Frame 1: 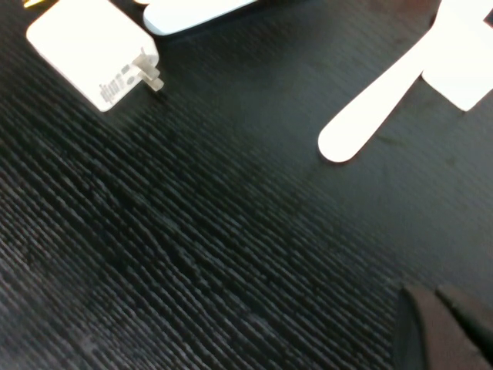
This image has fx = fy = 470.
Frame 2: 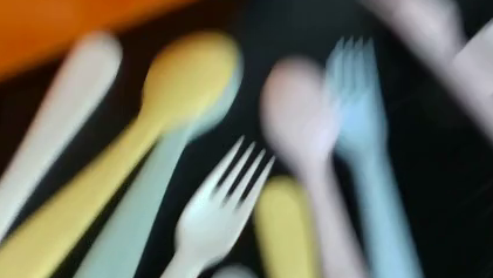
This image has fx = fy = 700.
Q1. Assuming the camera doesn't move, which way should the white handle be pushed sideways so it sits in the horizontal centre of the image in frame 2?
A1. right

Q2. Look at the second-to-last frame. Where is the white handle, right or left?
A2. right

